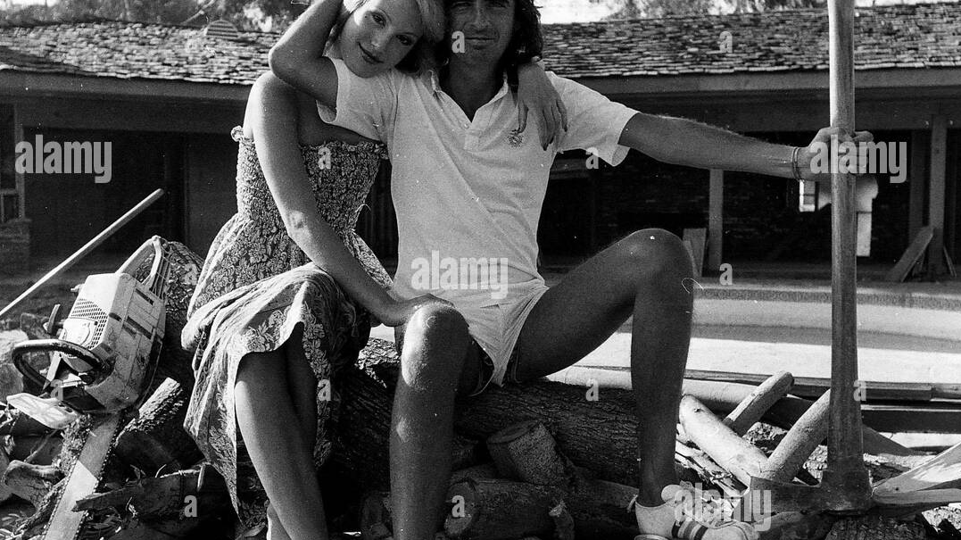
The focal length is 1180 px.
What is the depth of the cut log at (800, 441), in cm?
371.5
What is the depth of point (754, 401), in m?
4.289
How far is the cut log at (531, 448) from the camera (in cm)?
356.6
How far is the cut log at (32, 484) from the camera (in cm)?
427.3
